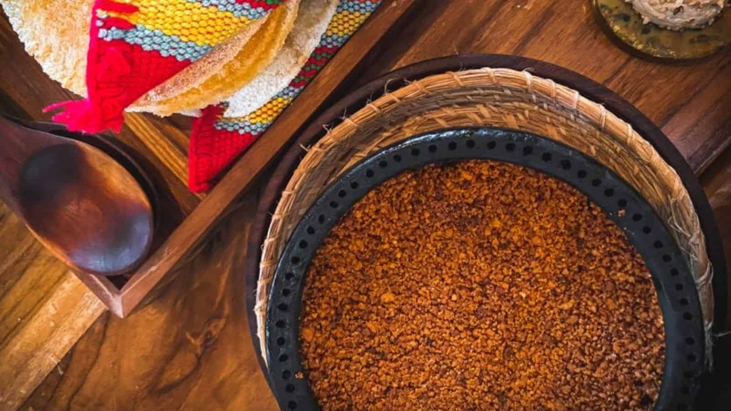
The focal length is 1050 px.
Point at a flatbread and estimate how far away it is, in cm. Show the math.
Location: (204, 65)
Edges: (131, 110), (276, 12)
Size in pixels = sqrt((276 - 131)^2 + (110 - 12)^2) = 175 px
True size: about 9.0 cm
Distance = focal length * true size / size in pixels = 1050 * 9.0 / 175 = 54.0 cm
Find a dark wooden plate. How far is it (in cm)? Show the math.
Location: (456, 65)
Edges: (281, 160), (679, 153)
Size in pixels = sqrt((679 - 281)^2 + (160 - 153)^2) = 398 px
True size: about 21.1 cm
Distance = focal length * true size / size in pixels = 1050 * 21.1 / 398 = 55.7 cm
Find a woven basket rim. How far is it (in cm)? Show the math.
Location: (494, 76)
Edges: (297, 167), (611, 113)
Size in pixels = sqrt((611 - 297)^2 + (167 - 113)^2) = 319 px
True size: about 16.3 cm
Distance = focal length * true size / size in pixels = 1050 * 16.3 / 319 = 53.7 cm
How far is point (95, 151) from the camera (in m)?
0.623
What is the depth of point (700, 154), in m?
0.631
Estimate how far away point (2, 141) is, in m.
0.618
